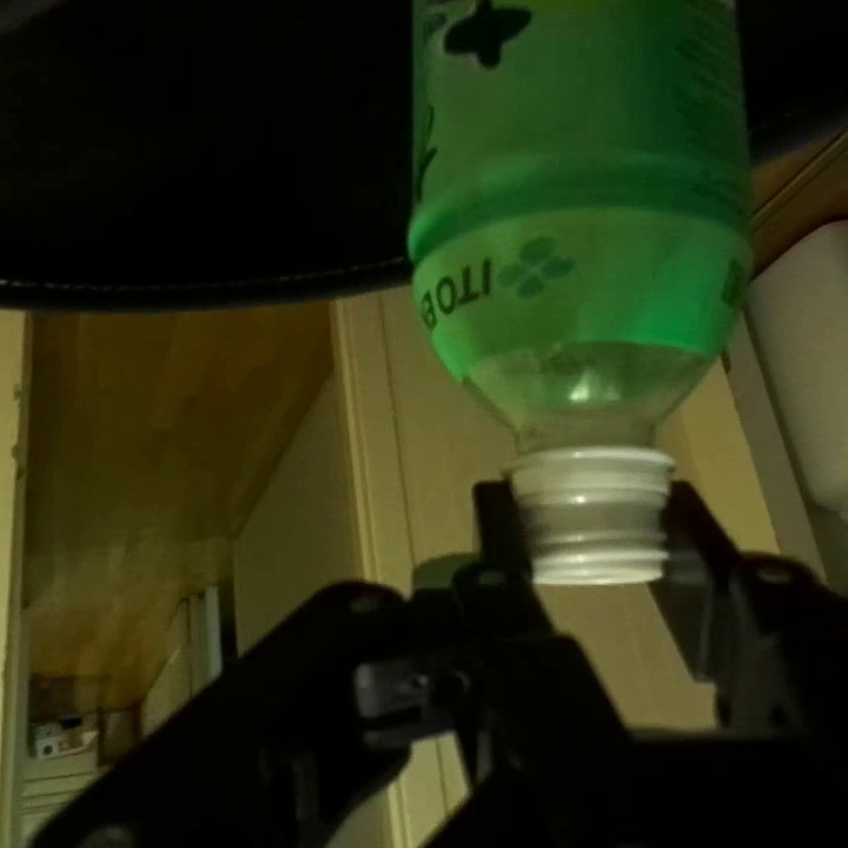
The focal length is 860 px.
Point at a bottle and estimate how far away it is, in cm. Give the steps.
Position in the image: (581, 249)
Opposite edges: (413, 292), (742, 292)
Apparent size = 742 - 413 = 329 px
Real size: about 5.8 cm
Distance from the camera = focal length * real size / apparent size = 860 * 5.8 / 329 = 15.2 cm
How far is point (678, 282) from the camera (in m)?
0.142
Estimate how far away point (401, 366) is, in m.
1.789
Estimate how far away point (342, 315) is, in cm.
178.3
